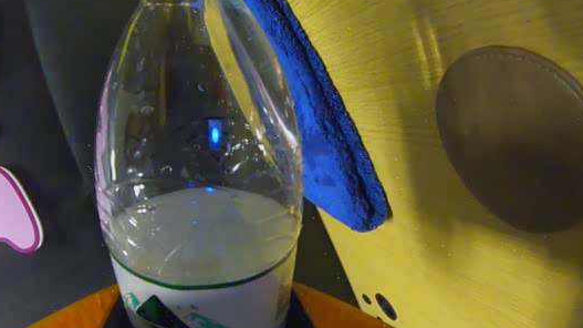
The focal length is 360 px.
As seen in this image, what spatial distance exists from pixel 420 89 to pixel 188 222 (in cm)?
18.2

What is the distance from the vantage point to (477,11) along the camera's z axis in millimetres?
138

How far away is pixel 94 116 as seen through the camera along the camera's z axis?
1.261 feet

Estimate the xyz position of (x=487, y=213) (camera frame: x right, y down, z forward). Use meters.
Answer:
(0.133, 0.040, 0.211)

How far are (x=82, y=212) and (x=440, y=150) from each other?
387mm

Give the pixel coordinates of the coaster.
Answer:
(522, 136)

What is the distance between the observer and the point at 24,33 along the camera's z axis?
13.14 inches

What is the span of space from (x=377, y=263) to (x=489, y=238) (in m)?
0.231

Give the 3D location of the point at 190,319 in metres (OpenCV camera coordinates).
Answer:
(-0.026, 0.052, 0.093)

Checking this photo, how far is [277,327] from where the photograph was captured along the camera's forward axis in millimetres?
116

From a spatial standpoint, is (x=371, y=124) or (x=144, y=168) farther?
(x=371, y=124)

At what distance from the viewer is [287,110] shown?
0.099m

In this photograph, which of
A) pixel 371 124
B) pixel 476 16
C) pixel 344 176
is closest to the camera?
pixel 476 16

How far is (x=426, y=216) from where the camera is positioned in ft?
0.942

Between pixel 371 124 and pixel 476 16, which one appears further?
pixel 371 124

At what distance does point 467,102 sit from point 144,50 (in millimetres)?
170

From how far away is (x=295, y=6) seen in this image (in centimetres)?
28.3

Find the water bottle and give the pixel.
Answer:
(200, 161)

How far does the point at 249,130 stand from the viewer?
3.49 inches
